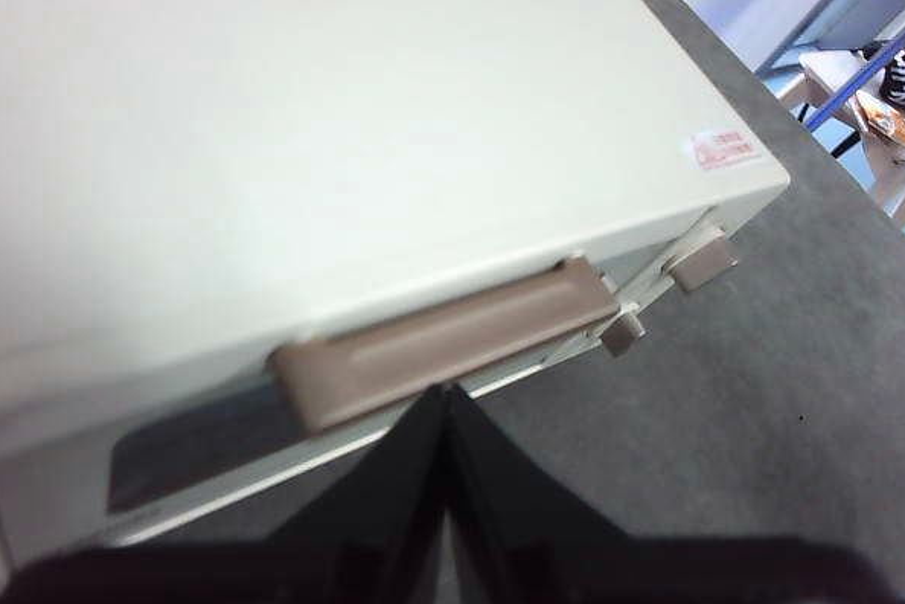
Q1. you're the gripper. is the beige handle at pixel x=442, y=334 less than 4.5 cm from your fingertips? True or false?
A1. False.

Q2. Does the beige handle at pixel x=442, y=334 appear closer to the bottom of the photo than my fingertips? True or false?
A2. False.

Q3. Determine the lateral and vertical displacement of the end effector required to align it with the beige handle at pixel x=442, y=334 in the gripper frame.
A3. 0.2 cm to the left, 3.0 cm down.

